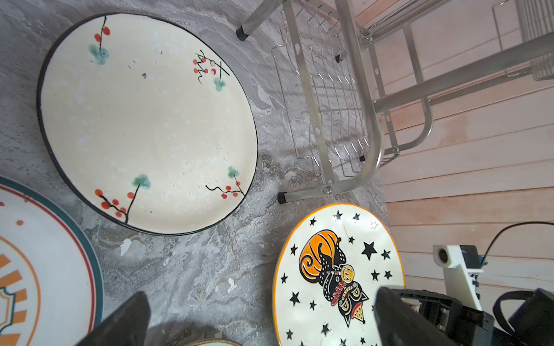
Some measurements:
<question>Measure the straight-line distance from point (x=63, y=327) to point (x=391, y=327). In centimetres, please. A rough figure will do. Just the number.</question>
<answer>20</answer>
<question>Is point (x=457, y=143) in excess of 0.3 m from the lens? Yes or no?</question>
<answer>yes</answer>
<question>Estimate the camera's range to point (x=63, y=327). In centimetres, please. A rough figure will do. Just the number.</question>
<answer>14</answer>
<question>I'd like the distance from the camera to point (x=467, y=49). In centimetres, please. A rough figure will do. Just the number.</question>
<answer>56</answer>
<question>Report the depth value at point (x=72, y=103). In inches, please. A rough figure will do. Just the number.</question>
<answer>6</answer>
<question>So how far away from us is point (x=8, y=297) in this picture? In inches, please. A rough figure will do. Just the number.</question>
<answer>5</answer>
